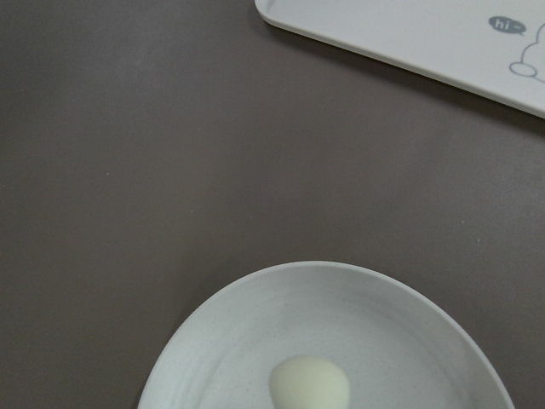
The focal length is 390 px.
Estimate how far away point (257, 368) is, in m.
0.224
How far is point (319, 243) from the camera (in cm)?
25.2
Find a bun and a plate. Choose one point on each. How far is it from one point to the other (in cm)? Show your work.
Bun: pixel (308, 386), depth ≈ 21.4 cm
Plate: pixel (400, 331), depth ≈ 21.9 cm
Gap in the image plane ≈ 5.9 cm
Depth gap = 21.9 − 21.4 = 0.5 cm
Straight-line distance = √(gap in the image plane² + depth gap²) = √(5.9² + 0.5²) = 5.9 cm
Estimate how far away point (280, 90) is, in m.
0.301
